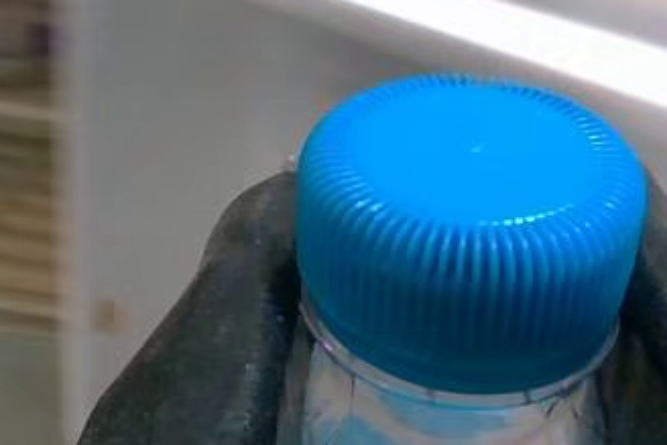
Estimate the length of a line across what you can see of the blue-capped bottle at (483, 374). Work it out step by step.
Actual size ≈ 2.4 cm
Opposite edges: (311, 373), (590, 376)
Size in the image = √((590 − 311)² + (376 − 373)²) = 279 px
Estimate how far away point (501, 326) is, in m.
0.064
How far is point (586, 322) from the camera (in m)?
0.067
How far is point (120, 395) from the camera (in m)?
0.064
